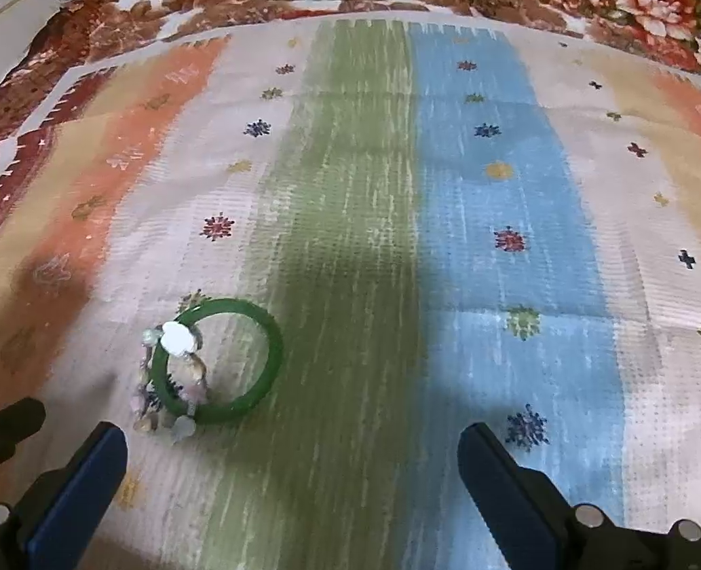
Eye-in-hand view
[INFO] depth excess of the point at 279,151 over the point at 568,483: 148mm.
[INFO] the point at 437,102 / the point at 568,483 distance: 306mm.
[INFO] the point at 437,102 minus the point at 504,351 depth: 132mm.
[INFO] depth to the point at 303,167: 298mm.
[INFO] 3D dist the point at 279,151 to the point at 139,471: 246mm.
